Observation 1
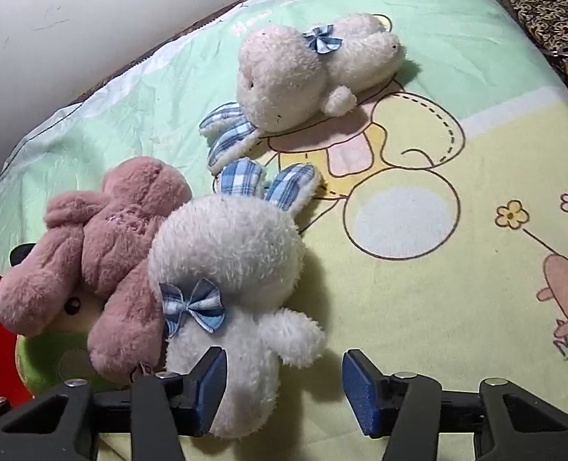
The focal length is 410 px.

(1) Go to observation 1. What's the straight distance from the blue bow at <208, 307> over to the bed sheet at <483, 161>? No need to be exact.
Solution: ~17 cm.
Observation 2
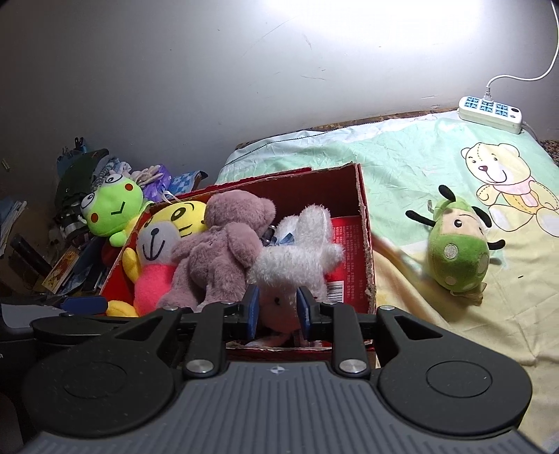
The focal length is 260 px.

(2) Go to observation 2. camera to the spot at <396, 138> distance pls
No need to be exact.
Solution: ~49 cm.
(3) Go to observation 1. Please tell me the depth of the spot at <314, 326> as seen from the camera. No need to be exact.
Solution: ~18 cm.
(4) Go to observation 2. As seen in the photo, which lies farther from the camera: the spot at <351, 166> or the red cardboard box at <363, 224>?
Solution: The spot at <351, 166>.
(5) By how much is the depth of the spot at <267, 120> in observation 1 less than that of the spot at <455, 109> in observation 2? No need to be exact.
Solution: 23 cm.
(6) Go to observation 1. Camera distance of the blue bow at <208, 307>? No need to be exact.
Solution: ~19 cm.
